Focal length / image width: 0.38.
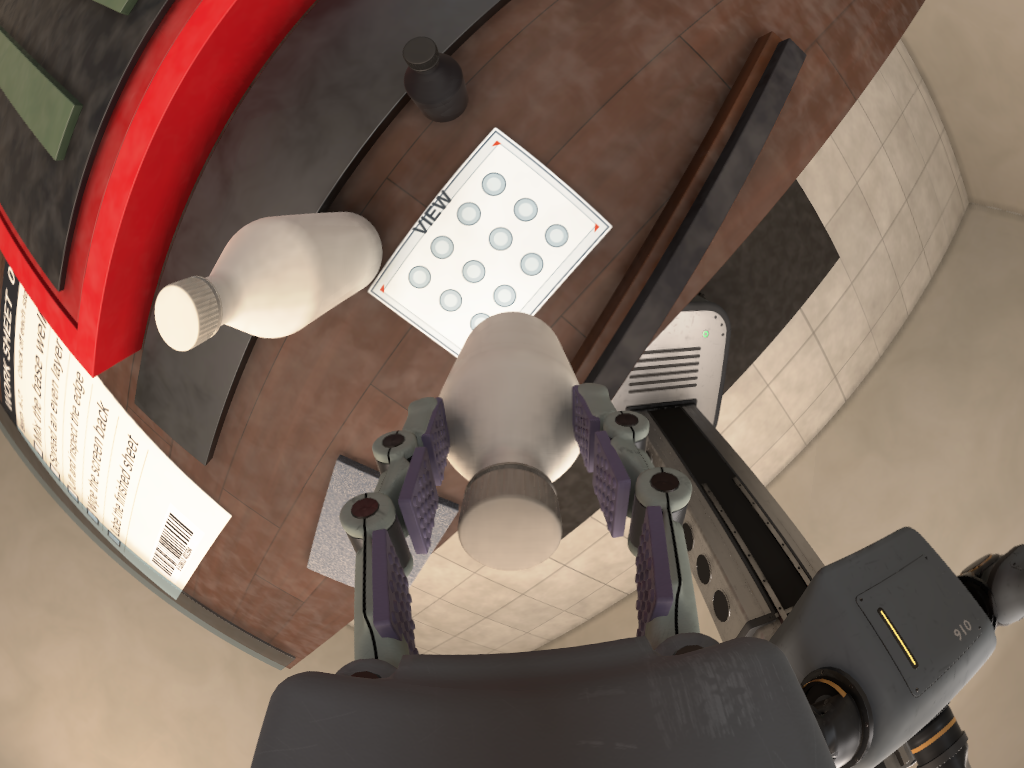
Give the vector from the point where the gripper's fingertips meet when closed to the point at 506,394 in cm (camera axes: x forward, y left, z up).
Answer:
(0.7, 0.2, 1.6)

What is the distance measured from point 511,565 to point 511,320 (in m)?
0.149

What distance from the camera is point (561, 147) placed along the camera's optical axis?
1.129 ft

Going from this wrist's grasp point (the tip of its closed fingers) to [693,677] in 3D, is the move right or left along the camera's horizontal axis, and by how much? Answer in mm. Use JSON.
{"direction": "right", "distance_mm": 23}

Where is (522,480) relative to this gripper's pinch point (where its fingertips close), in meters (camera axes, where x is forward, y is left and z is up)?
(-0.031, -0.003, -0.007)

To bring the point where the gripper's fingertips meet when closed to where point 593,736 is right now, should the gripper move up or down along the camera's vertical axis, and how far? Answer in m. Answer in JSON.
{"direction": "down", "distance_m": 0.021}

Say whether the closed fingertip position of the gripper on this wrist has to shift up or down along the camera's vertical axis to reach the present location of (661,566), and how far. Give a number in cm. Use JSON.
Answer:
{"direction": "down", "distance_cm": 1.7}

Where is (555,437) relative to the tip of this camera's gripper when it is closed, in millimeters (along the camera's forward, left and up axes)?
(4, -16, 0)

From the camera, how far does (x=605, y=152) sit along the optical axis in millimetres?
347

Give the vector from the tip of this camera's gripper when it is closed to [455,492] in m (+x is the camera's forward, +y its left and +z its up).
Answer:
(0.380, 0.077, -0.129)

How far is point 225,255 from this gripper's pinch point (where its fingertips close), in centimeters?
20.9

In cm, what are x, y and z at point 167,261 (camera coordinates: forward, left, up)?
(33.8, 43.4, 15.4)

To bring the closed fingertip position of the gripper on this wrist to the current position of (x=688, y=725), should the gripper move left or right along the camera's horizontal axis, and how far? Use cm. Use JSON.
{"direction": "right", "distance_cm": 2.1}

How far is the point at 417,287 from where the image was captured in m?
0.396

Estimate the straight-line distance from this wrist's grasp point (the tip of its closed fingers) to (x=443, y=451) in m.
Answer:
0.025

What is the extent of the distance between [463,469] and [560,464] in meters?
0.038

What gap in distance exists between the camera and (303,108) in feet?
0.948

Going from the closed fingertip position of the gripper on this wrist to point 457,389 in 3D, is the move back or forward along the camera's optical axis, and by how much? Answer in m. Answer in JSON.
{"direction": "forward", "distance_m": 0.019}

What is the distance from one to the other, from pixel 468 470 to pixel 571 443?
0.043 metres

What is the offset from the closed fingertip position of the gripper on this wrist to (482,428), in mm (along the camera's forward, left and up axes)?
(0, 10, 4)
